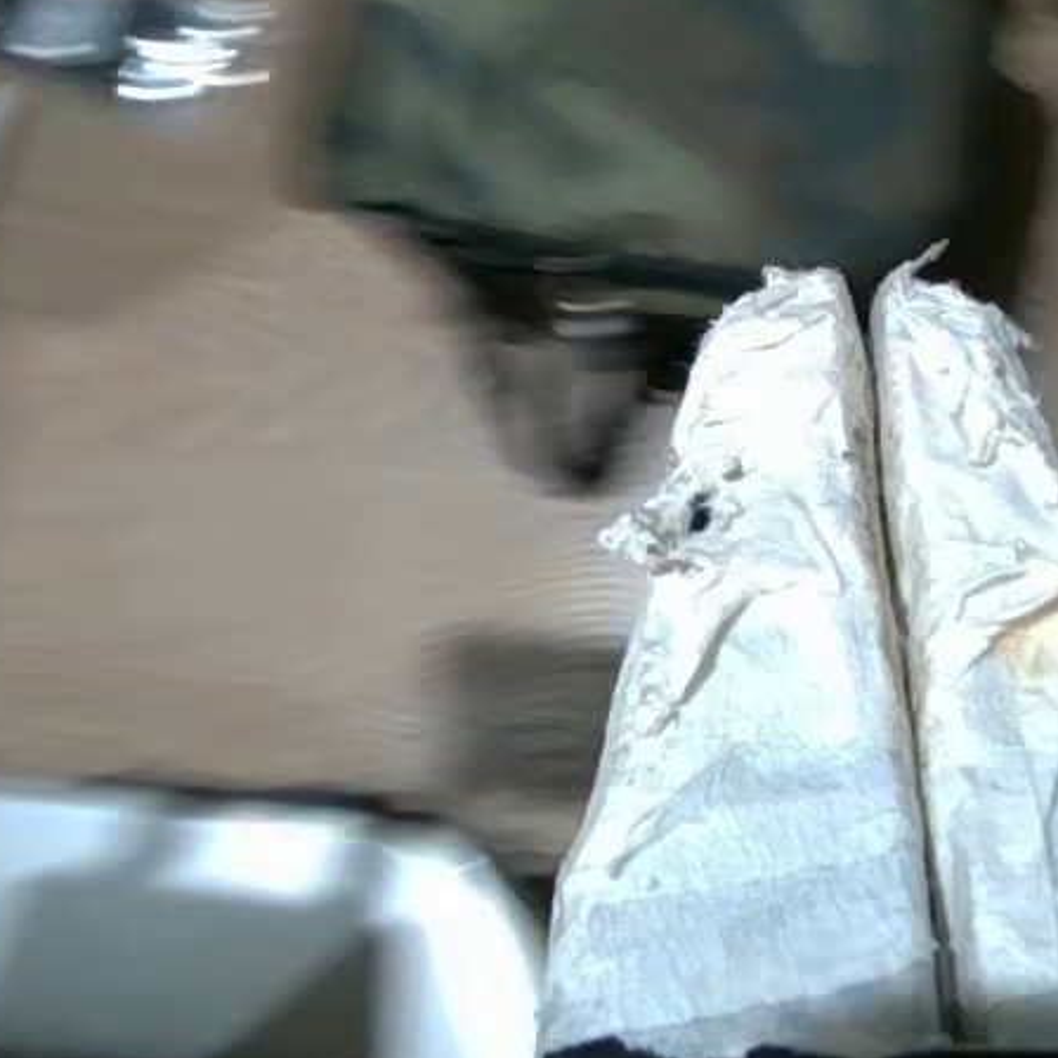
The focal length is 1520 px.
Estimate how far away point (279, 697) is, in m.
0.841
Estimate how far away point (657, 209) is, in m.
0.692
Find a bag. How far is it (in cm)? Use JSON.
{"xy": [664, 93], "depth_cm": 69.8}
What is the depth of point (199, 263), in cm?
92.2
